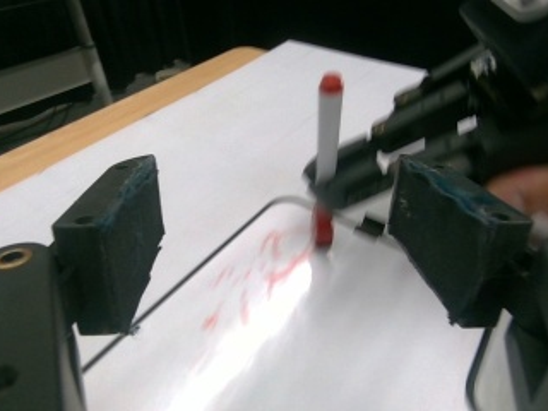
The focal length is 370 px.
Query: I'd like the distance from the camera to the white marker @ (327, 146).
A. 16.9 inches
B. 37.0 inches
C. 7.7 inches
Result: C.
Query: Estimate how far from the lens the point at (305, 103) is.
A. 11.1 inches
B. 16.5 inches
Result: B.
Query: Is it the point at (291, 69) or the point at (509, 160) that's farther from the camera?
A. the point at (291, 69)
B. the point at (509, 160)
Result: A.
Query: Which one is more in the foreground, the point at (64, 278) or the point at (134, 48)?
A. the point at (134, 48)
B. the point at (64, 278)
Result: B.
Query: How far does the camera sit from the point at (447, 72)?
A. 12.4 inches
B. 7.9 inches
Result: B.
